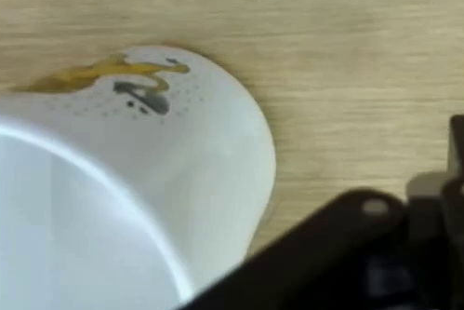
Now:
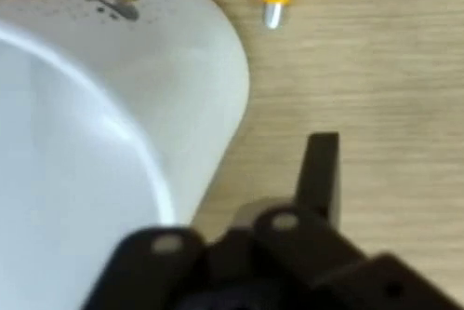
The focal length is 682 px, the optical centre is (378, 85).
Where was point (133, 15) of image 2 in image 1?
[163, 107]
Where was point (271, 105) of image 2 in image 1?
[296, 189]
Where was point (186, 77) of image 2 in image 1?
[215, 169]
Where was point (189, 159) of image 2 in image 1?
[216, 257]
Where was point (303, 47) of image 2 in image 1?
[331, 130]
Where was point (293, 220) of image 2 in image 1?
on the gripper
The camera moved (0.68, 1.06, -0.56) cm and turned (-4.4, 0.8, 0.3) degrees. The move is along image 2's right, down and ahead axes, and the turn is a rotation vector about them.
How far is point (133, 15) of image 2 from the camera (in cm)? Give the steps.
Match in image 1: (163, 107)
Lens distortion: small
With the camera's turn undone = (163, 107) rotated by (4.4, -0.8, -0.3) degrees = (152, 56)
Disparity in y = 56 - 15 = 41 px
Pixels from centre = 56 - 85 = -29 px
Depth = (focal length * move down - pixels from centre * move ahead) / disparity = (682 * 1.06 - (-29) * (-0.56)) / 41 = (722.92 - 16.24) / 41 = 706.68 / 41 = 17.2 cm
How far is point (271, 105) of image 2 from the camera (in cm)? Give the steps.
Match in image 1: (296, 189)
Lens distortion: small
With the camera's turn undone = (296, 189) rotated by (4.4, -0.8, -0.3) degrees = (287, 137)
Disparity in y = 137 - 105 = 32 px
Pixels from centre = 137 - 85 = 52 px
Depth = (focal length * move down - pixels from centre * move ahead) / disparity = (682 * 1.06 - 52 * (-0.56)) / 32 = (722.92 - (-29.12)) / 32 = 752.04 / 32 = 23.5 cm
